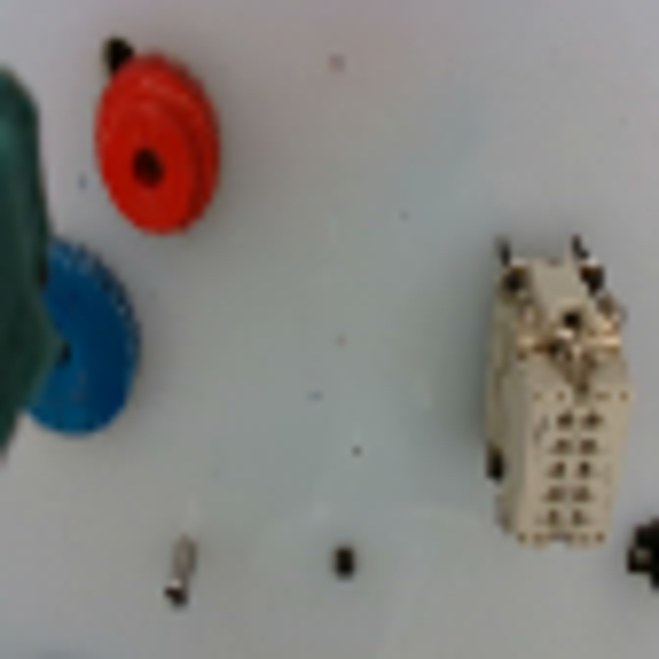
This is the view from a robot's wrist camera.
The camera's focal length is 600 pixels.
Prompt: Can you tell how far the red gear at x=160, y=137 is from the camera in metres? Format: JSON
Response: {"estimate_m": 0.246}

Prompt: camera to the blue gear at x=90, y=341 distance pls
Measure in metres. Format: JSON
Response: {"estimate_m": 0.292}

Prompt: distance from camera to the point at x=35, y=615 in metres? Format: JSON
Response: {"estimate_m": 0.380}

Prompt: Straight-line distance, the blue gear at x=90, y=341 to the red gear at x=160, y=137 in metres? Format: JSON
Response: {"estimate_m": 0.112}

